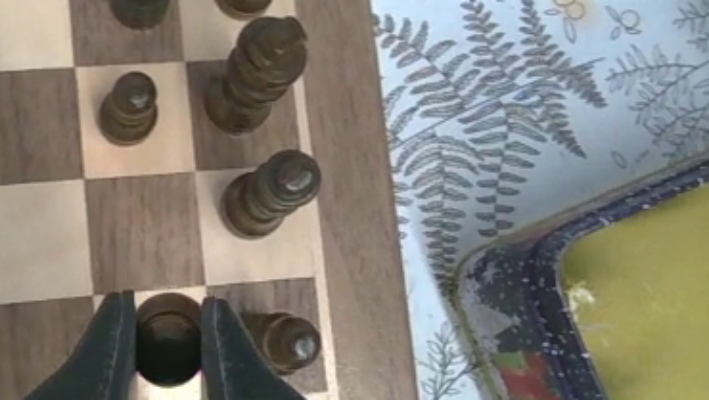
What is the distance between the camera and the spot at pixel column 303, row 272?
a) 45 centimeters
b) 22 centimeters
b
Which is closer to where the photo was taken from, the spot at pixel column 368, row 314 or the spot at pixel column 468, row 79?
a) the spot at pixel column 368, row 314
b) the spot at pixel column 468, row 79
a
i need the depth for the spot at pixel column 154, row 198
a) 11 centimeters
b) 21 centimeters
b
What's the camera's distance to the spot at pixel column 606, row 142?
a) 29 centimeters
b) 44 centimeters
a
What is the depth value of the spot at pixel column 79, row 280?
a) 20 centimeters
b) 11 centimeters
a
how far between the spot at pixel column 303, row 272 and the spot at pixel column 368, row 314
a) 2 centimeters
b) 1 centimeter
a
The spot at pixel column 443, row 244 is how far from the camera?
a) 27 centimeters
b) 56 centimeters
a
